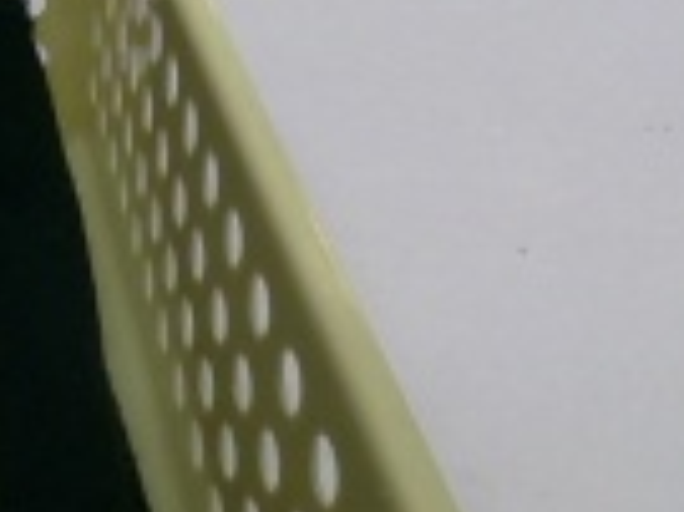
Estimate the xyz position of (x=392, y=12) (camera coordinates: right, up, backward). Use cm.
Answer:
(1.7, 8.2, -38.2)

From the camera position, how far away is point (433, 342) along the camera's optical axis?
0.845ft

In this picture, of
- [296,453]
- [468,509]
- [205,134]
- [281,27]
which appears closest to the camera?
[296,453]

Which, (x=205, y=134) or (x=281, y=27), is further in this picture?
(x=281, y=27)

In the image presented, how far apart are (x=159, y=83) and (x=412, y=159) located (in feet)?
0.397

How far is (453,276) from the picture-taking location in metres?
0.277

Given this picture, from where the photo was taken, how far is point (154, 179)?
0.214 metres

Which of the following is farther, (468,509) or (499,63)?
(499,63)

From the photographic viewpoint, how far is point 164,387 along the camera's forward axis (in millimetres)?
214

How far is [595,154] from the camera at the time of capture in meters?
0.331

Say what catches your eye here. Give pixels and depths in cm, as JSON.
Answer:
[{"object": "basket", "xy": [235, 352], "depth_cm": 16.8}]

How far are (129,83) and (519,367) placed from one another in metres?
0.108

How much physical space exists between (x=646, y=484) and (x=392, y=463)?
0.131 metres

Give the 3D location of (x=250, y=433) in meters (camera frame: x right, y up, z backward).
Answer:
(-0.014, -0.027, -0.163)

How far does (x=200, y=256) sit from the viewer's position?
0.188m

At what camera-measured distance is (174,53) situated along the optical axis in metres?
0.196

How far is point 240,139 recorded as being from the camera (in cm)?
16.3

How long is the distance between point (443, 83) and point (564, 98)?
3.9cm
